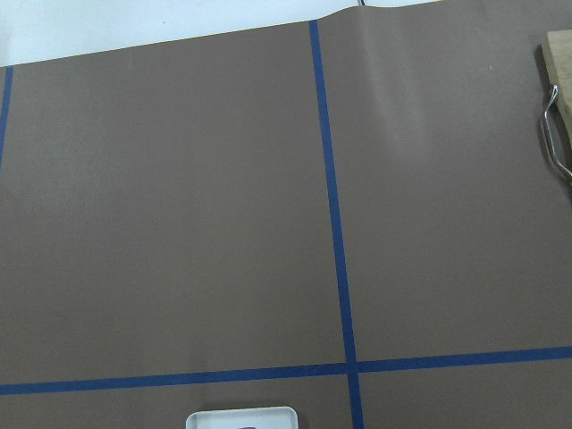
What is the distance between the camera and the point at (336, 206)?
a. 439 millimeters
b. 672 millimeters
a
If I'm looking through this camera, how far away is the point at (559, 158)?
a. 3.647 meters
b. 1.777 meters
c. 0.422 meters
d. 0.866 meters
c
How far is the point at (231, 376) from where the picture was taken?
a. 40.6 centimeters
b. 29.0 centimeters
a
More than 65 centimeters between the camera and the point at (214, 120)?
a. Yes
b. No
b
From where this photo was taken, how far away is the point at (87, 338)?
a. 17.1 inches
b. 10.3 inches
a
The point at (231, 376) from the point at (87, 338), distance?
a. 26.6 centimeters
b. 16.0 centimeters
b
